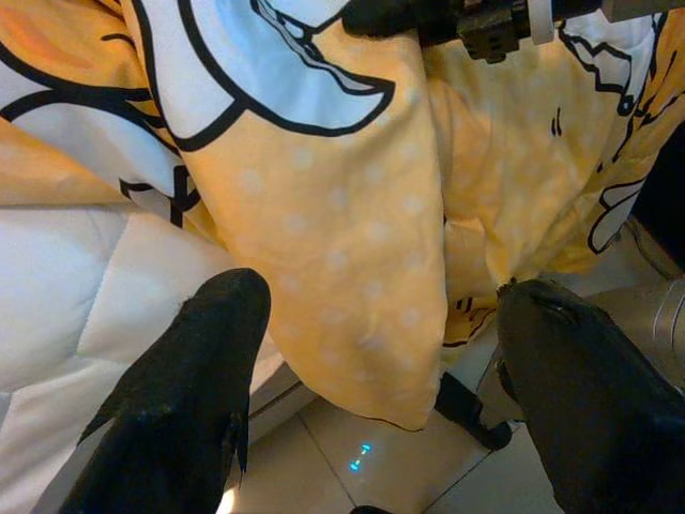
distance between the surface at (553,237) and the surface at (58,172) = 0.48 metres.
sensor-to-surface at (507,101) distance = 0.33 metres.
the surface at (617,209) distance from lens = 0.61 metres.
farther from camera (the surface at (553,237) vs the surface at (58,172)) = The surface at (553,237).
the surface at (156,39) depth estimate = 0.20 metres.
